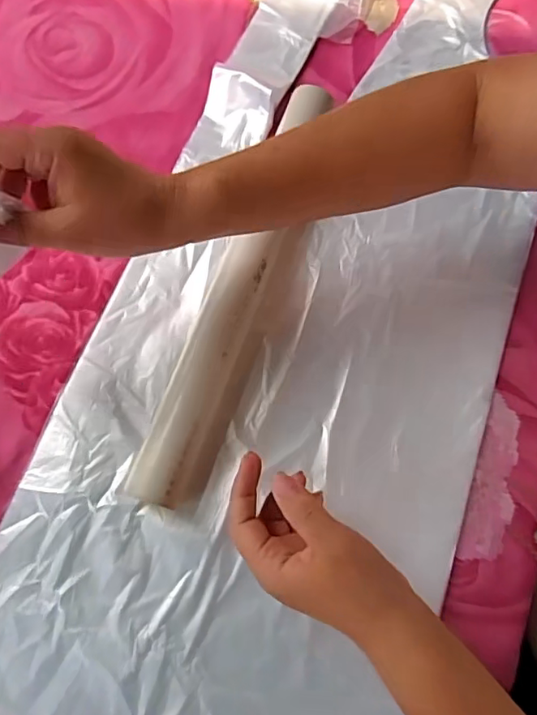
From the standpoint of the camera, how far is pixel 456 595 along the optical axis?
1.254 ft

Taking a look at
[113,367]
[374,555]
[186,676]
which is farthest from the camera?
[113,367]

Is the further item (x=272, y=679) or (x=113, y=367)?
(x=113, y=367)

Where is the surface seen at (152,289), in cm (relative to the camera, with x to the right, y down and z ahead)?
(-9.4, -5.5, 43.9)

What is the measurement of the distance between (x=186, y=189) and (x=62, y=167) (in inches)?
2.64

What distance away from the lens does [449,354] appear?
43.0 cm

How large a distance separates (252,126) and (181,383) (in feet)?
0.80

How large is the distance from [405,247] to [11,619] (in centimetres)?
40.5

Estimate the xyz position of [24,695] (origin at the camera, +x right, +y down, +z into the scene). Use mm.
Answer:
(-159, 221, 356)

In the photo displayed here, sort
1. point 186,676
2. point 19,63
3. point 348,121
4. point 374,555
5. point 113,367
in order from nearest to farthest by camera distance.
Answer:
point 374,555, point 348,121, point 186,676, point 113,367, point 19,63

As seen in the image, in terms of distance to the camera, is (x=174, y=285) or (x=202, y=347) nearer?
(x=202, y=347)

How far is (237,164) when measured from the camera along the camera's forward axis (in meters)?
0.32

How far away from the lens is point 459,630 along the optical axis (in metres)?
0.38

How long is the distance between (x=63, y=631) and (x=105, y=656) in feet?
0.11

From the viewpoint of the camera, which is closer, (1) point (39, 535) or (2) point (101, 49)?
(1) point (39, 535)

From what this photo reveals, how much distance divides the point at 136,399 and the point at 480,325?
0.28 meters

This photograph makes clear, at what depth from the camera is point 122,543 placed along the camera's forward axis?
38.2 centimetres

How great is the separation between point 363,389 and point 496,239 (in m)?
0.17

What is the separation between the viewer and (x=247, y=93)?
1.566ft

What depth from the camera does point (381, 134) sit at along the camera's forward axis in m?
0.32

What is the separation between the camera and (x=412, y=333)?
43.7cm

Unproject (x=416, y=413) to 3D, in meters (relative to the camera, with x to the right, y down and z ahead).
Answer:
(0.114, 0.043, 0.417)

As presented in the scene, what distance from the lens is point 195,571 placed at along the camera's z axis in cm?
38.0
